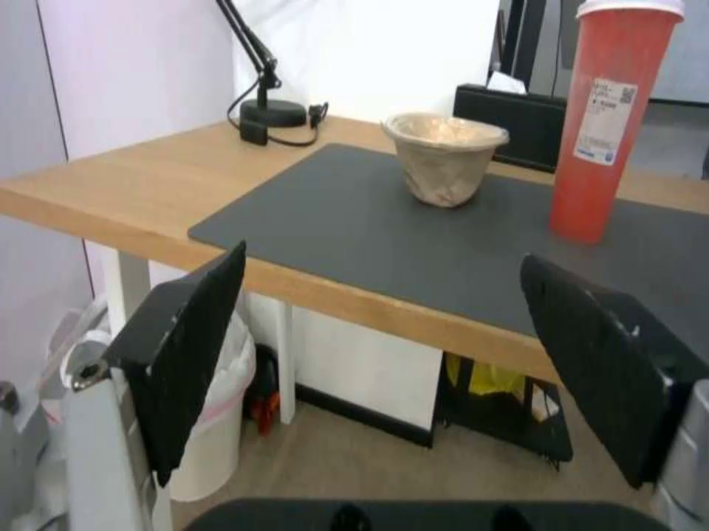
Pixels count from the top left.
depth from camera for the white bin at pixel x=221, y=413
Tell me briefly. Depth: 89.0 centimetres.
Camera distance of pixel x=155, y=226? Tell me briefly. Roughly 35.2 centimetres.
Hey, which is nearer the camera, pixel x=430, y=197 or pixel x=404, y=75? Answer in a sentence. Pixel x=430, y=197 is closest.
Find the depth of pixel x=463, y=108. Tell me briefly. 68.3 centimetres or so.
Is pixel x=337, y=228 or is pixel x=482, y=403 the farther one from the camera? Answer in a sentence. Pixel x=482, y=403 is further away.
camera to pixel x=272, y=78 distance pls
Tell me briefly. About 77.4 centimetres from the camera.
